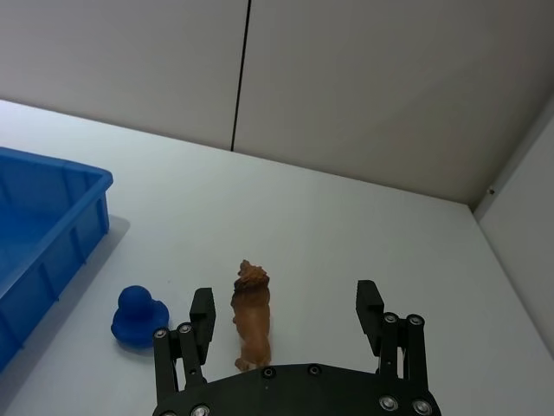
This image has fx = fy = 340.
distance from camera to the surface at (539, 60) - 18 in
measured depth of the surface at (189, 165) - 21 in
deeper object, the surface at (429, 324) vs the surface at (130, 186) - the surface at (130, 186)
